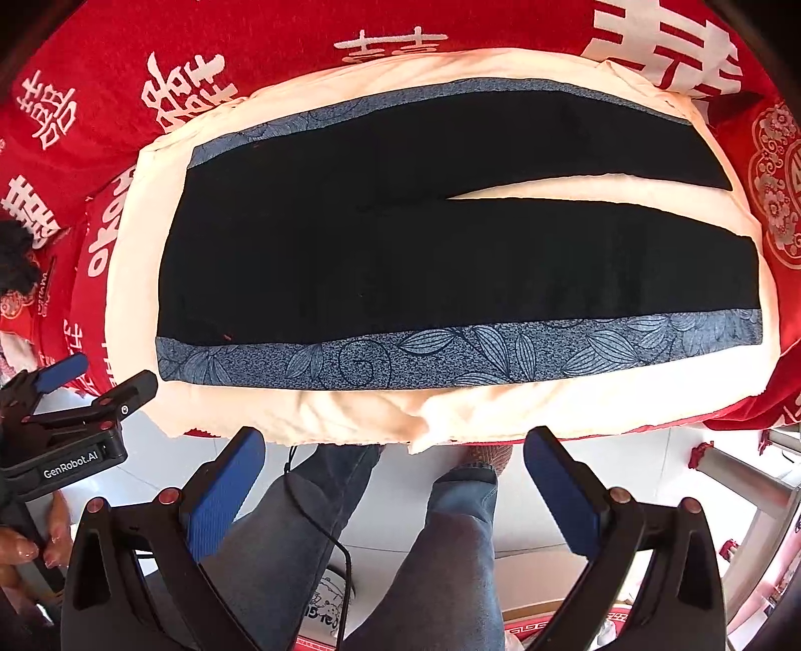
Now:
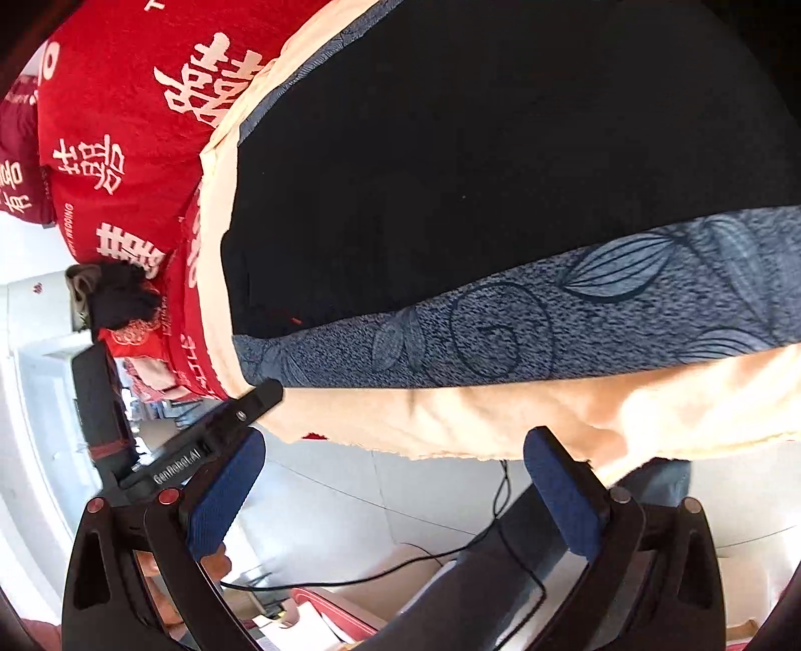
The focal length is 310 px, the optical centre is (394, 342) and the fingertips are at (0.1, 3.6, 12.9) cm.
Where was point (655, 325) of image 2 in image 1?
[441, 368]
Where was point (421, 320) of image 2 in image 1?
[323, 352]
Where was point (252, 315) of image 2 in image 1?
[185, 325]
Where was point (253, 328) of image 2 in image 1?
[181, 334]
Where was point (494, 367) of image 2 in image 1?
[359, 380]
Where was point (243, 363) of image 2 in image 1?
[163, 362]
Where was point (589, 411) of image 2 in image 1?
[407, 407]
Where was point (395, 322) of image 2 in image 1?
[307, 351]
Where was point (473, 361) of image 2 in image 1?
[348, 376]
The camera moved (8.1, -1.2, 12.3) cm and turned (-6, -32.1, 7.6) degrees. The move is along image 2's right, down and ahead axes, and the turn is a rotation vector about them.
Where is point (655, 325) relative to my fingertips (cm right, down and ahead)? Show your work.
Match in image 1: (441, 368)
Lens distortion: too large to triangulate
Depth ≈ 8.6 cm
Right of the camera ≈ 9.8 cm
Down from the camera ≈ -0.7 cm
Offset = (right, down, depth) − fingertips = (9.8, -0.7, 8.6) − (0.1, 3.6, 12.9) = (9.7, -4.3, -4.3) cm
Would closing now pinch that exact spot? no
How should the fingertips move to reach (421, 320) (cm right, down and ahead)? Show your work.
Match in image 1: (323, 352)
Lens distortion: small
Corrected for the turn = (323, 352) rotated by (6, 32.1, -7.6) degrees = (501, 316)
Disparity in x = 501 − 421 = 80 px
Pixels from centre = 501 − 394 = 107 px
Depth = (focal length × move right − pixels from centre × move ahead) / disparity = (310 × 8.1 − 107 × 12.3) / 80 = (2511 − 1316.1) / 80 = 1194.9 / 80 = 14.9 cm
Right of the camera = (x − centre x) × depth / focal length = (421 − 394) × 14.9 / 310 = 1.3 cm
Down from the camera = (y − centre y) × depth / focal length = (320 − 342) × 14.9 / 310 = -1.1 cm
Offset = (right, down, depth) − fingertips = (1.3, -1.1, 14.9) − (0.1, 3.6, 12.9) = (1.2, -4.7, 2.0) cm
Would closing now pinch that exact spot? no
